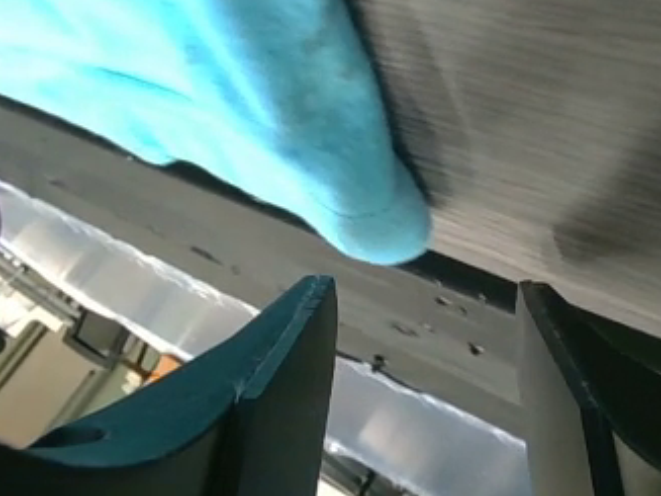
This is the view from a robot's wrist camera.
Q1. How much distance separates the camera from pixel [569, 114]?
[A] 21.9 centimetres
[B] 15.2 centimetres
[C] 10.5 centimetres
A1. C

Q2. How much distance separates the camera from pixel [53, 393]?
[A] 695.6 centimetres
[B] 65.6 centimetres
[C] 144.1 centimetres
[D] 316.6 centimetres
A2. D

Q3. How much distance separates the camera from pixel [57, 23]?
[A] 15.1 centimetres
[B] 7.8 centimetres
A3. A

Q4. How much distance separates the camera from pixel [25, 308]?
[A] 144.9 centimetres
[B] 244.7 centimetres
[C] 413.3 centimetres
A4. A

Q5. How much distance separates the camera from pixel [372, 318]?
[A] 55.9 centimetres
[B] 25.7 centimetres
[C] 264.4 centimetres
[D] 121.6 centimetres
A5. B

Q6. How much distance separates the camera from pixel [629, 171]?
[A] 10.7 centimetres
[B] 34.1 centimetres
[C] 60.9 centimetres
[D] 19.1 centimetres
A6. A

